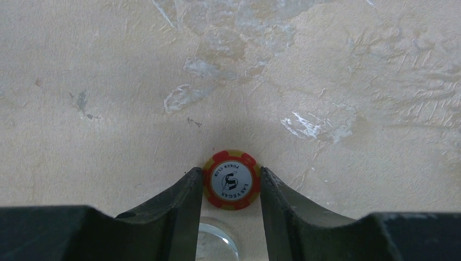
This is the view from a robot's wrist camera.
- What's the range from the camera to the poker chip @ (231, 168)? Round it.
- It's 6 inches away.
